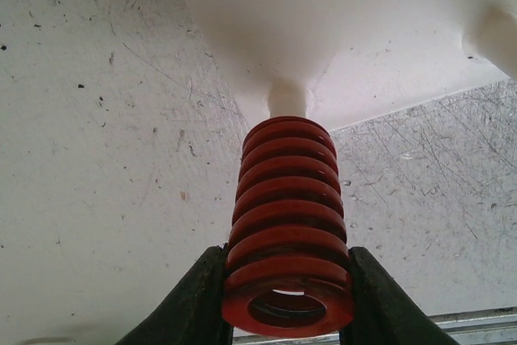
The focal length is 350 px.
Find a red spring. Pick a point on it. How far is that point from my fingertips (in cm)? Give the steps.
Where the fingertips would meet: at (290, 266), depth ≈ 9.5 cm
Red spring: at (287, 283), depth ≈ 7.1 cm
Ahead = object depth - fingertip depth = 7.1 - 9.5 = -2.4 cm
Right of the fingertips ≈ -0.1 cm
Down from the fingertips ≈ -0.5 cm
Total distance = sqrt(ahead^2 + right^2 + down^2) = sqrt((-2.4)^2 + (-0.1)^2 + (-0.5)^2) = 2.5 cm
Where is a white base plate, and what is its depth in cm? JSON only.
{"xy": [357, 13], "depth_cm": 12.5}
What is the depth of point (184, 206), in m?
0.197
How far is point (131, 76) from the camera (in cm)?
15.2
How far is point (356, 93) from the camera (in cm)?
14.8
